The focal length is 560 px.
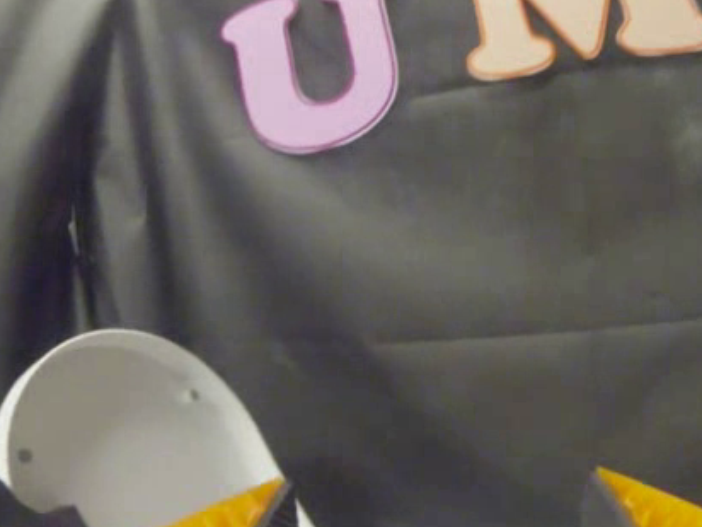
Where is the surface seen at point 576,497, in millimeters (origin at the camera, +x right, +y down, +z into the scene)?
(310, 385, 684)

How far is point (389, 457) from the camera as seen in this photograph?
2.657 feet

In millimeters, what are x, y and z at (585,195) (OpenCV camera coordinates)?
(306, -106, 686)

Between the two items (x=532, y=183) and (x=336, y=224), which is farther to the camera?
(x=336, y=224)

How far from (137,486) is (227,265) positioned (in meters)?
0.505

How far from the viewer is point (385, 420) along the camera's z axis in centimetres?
81.0

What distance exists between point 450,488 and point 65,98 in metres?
0.966

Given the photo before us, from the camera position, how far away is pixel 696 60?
0.609 m

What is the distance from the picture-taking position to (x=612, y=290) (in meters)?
0.672

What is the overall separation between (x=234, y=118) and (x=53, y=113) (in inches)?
12.67

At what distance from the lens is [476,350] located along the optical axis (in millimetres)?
750

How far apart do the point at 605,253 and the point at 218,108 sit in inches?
26.86

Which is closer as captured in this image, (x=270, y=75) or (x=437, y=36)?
(x=437, y=36)

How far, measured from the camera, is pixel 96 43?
36.06 inches

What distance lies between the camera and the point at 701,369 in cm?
61.6

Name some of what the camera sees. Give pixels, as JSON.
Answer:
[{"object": "toilet lid", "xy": [118, 440]}]

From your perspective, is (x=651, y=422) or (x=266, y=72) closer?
(x=651, y=422)

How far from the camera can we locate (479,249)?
2.454 ft
